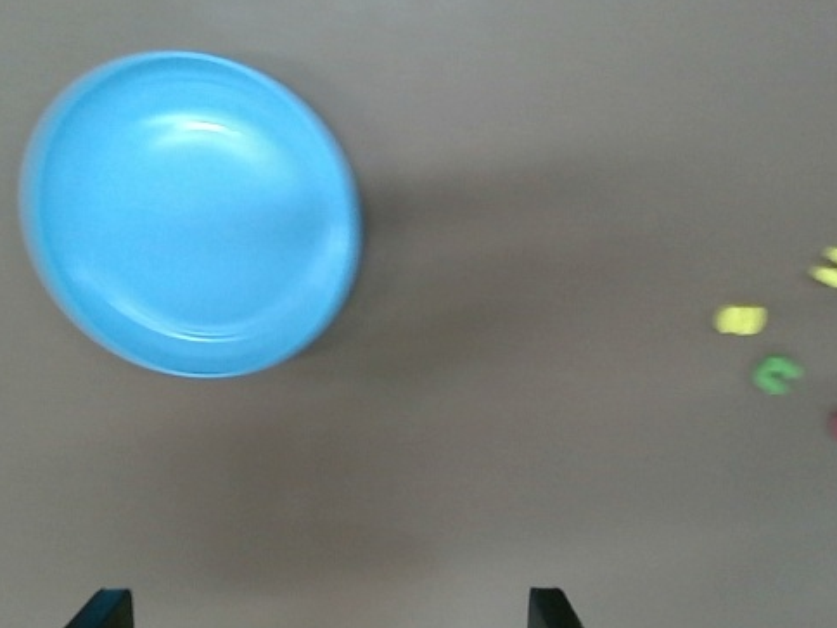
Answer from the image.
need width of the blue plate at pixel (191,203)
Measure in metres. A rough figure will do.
0.20 m.
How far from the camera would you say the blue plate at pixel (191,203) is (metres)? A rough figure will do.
0.42 m.
